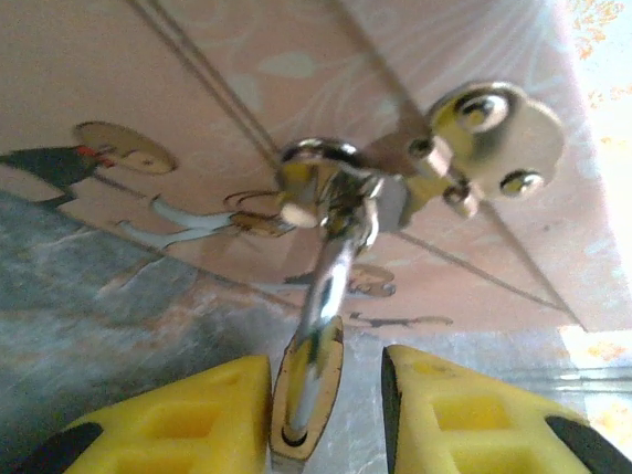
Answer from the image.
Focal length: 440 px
Coming at the shiny metal clasp at (x=492, y=143) from the side opposite the tiny brass-coloured padlock at (x=306, y=386): is that the right or left in the camera image?
right
If the camera pans right, will the shiny metal clasp at (x=492, y=143) drift toward the middle of the frame?
yes
Rejecting the object shown higher in the frame, which of the tiny brass-coloured padlock at (x=306, y=386) or the shiny metal clasp at (x=492, y=143) would be chosen?
the tiny brass-coloured padlock
Rotating the picture 90 degrees counterclockwise, which would sit farther right, the tiny brass-coloured padlock at (x=306, y=386) or the shiny metal clasp at (x=492, y=143)?
the tiny brass-coloured padlock
